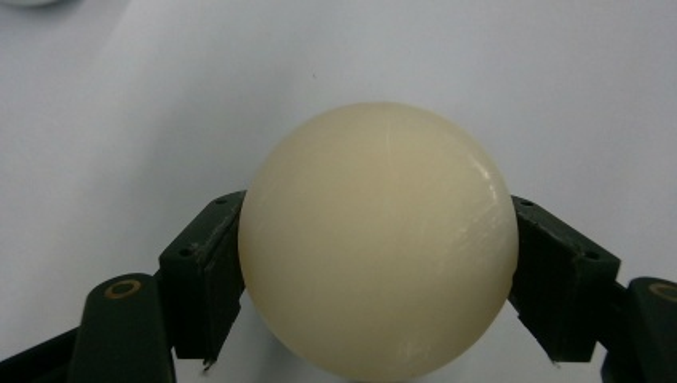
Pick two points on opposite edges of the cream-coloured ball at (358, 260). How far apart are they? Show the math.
Actual size ≈ 6.2 cm
Edge pixels: (280, 339), (475, 144)
Size in the image = √((475 − 280)² + (339 − 144)²) = 276 px
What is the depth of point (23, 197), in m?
0.126
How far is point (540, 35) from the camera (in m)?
0.141
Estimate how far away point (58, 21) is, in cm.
13.4
